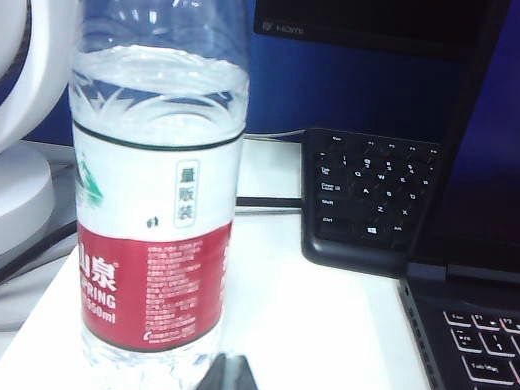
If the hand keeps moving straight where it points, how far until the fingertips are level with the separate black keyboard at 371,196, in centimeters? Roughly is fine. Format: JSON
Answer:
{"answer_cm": 23}
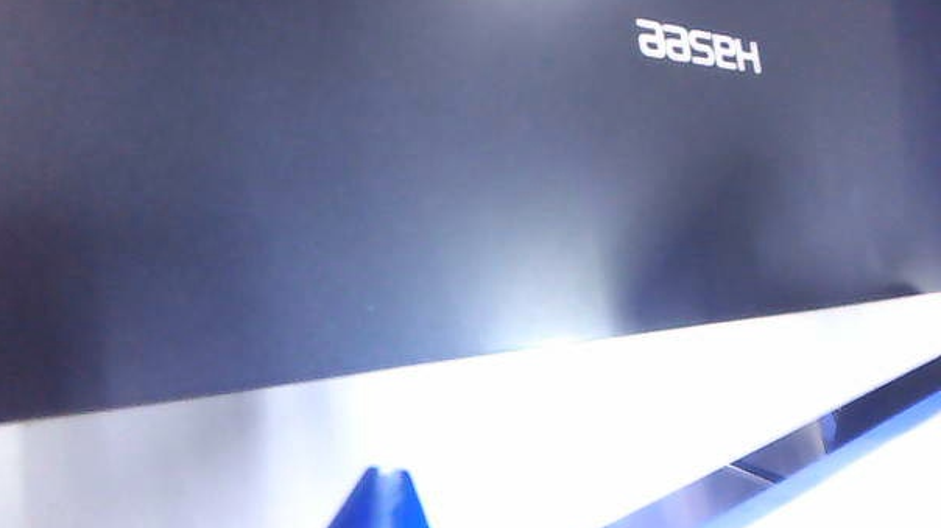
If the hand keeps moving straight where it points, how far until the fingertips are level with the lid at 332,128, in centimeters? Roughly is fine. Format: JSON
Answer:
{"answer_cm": 5}
